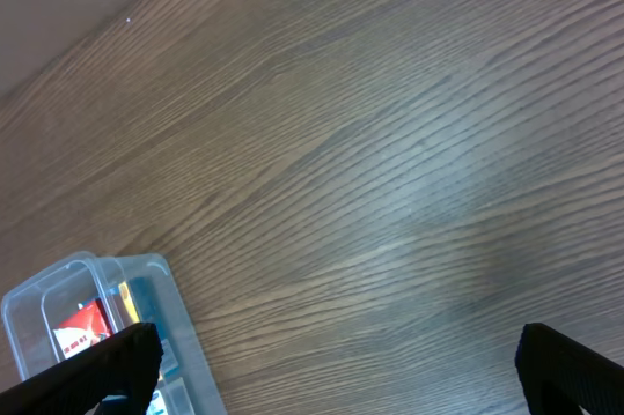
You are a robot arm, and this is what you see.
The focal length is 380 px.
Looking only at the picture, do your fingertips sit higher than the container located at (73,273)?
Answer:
no
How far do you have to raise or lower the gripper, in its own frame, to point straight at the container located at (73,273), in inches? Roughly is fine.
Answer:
down: 6
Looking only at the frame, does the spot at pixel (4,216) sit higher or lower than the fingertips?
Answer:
higher
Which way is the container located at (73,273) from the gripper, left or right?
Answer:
left
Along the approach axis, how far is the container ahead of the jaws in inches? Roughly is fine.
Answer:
10
